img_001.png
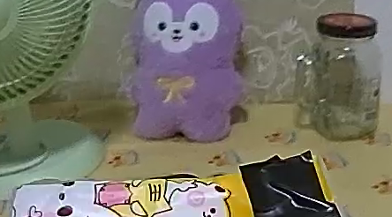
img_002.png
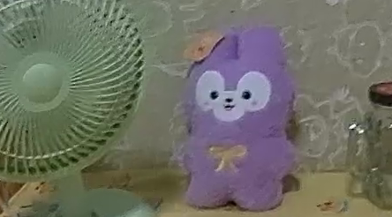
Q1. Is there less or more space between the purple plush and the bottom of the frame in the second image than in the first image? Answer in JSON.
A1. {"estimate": "less"}

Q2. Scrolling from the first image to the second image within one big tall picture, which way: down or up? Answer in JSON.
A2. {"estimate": "up"}

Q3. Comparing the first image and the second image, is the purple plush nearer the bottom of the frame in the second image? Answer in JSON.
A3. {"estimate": "yes"}

